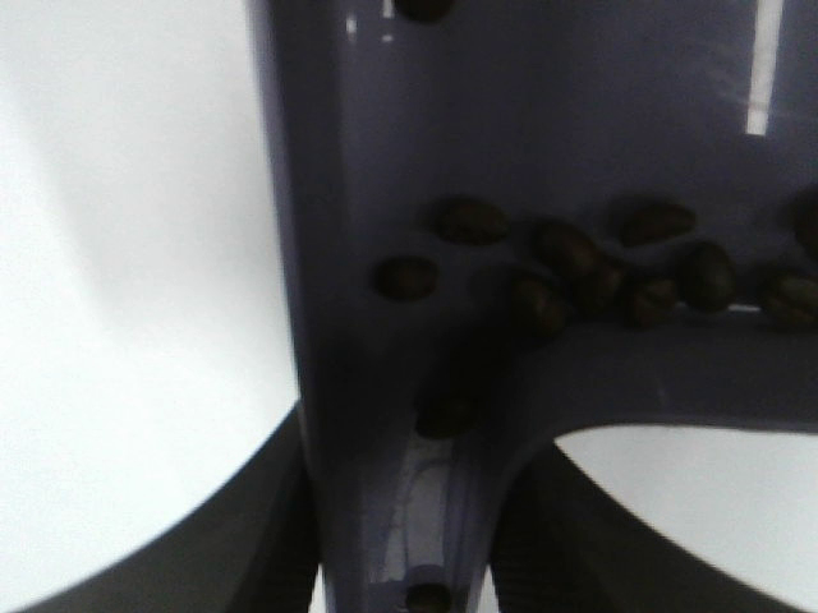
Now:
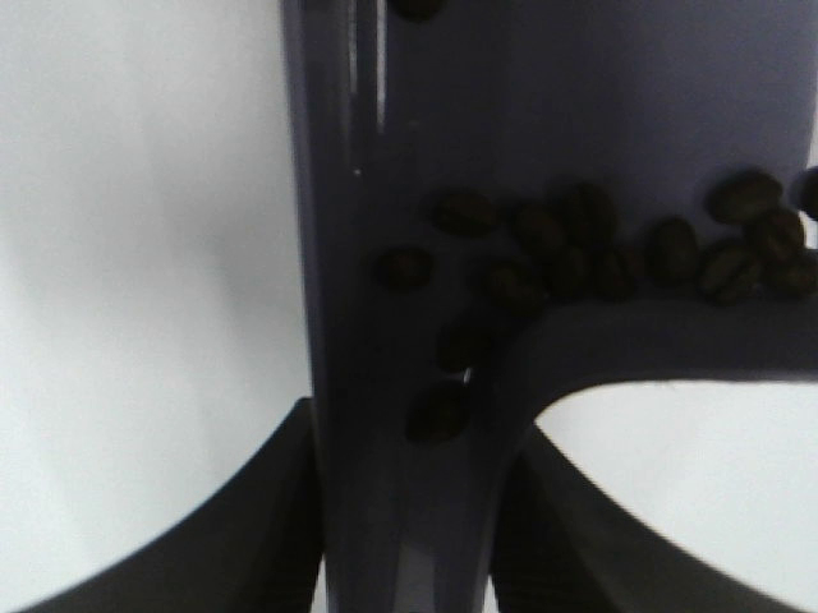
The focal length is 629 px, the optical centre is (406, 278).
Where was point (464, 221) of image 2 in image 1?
moved
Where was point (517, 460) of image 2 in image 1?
on the gripper
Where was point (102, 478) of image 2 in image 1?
[223, 267]
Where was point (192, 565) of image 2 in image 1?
on the gripper
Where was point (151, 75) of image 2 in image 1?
out of view
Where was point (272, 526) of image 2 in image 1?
on the gripper
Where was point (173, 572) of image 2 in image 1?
on the gripper
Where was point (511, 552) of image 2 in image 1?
on the gripper
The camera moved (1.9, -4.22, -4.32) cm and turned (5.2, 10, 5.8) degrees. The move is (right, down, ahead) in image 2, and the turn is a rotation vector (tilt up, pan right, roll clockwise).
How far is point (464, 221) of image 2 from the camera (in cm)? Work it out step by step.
Match in image 1: it moved, so can't triangulate
Depth ≈ 12.6 cm
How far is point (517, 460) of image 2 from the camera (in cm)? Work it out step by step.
Match in image 1: it moves with the camera, so can't triangulate
Depth ≈ 9.5 cm
